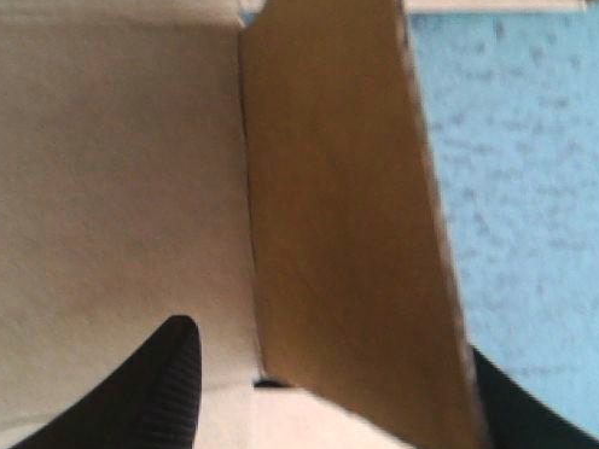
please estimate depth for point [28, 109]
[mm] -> 141
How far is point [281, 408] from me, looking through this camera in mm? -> 186
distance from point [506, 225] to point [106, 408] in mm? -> 148
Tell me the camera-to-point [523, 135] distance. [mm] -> 189
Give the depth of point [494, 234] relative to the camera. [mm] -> 195
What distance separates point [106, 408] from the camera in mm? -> 85
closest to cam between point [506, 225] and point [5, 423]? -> point [5, 423]
